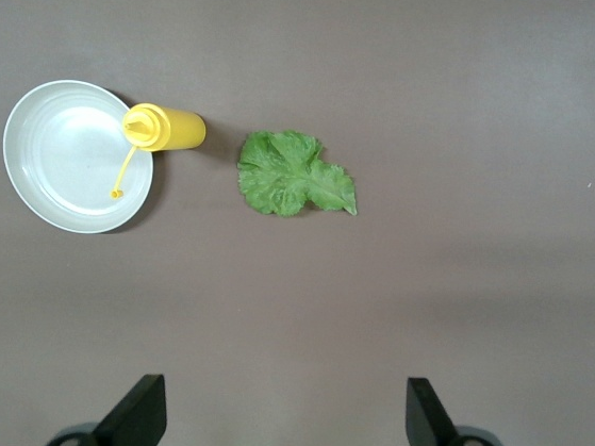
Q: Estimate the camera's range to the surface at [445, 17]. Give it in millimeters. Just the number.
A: 506
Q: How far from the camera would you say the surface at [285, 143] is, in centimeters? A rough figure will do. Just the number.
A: 53
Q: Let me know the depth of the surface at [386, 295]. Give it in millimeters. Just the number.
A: 582
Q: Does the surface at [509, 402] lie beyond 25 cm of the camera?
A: Yes.
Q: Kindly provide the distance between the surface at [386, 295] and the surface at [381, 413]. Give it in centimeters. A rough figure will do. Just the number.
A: 19
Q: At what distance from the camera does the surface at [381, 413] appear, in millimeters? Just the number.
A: 620
